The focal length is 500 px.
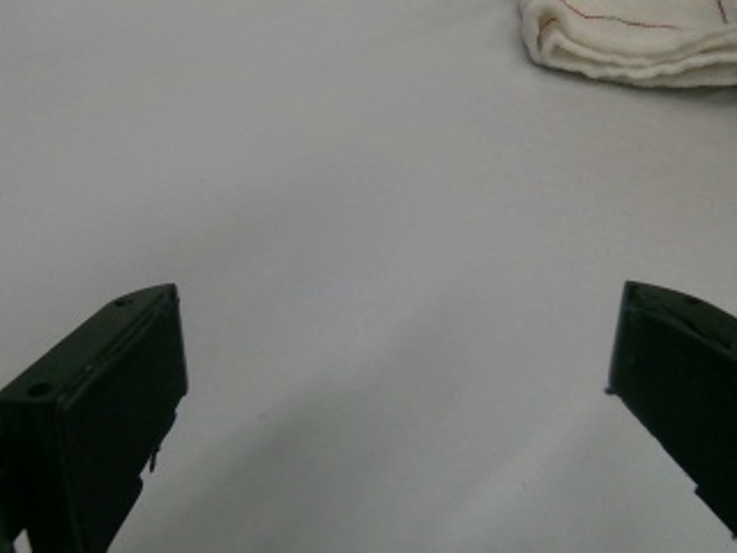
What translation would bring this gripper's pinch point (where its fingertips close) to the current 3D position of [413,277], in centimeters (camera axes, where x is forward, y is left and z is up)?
(5.7, -1.1, 0.7)

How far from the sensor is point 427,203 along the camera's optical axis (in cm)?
19.2

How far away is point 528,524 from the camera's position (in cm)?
12.9

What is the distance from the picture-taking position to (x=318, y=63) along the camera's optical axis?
0.240 metres

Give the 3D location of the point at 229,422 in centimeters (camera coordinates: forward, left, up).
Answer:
(13.5, 3.8, -4.0)

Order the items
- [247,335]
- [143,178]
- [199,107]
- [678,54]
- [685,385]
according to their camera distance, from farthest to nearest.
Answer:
[678,54], [199,107], [143,178], [247,335], [685,385]

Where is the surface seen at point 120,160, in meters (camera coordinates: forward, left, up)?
(0.188, 0.096, 0.045)

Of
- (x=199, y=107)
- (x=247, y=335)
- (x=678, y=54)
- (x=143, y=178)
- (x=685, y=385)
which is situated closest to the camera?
(x=685, y=385)

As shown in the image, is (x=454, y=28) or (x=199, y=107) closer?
(x=199, y=107)

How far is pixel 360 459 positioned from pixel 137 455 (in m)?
0.070

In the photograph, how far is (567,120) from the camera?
234 mm

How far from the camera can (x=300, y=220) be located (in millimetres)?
180

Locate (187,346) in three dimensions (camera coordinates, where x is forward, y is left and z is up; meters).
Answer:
(0.146, 0.054, -0.021)

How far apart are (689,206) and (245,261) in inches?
7.03

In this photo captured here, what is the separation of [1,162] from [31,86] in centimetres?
4.8

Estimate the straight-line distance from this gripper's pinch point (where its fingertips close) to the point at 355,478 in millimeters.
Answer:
49

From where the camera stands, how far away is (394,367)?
15.0 cm

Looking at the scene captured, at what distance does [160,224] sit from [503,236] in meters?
0.123

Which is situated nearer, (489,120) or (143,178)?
(143,178)

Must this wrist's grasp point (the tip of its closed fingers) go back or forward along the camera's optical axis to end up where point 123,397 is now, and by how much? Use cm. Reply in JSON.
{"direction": "back", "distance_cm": 4.2}

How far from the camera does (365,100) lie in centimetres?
22.7

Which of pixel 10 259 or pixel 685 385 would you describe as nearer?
pixel 685 385

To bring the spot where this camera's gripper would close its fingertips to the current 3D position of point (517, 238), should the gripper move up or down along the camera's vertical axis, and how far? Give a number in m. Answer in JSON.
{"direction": "up", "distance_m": 0.022}

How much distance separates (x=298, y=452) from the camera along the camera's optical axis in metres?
0.132

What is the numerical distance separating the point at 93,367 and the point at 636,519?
0.137 m

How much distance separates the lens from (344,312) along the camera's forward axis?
0.160 meters

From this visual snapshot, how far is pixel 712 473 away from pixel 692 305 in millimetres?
26
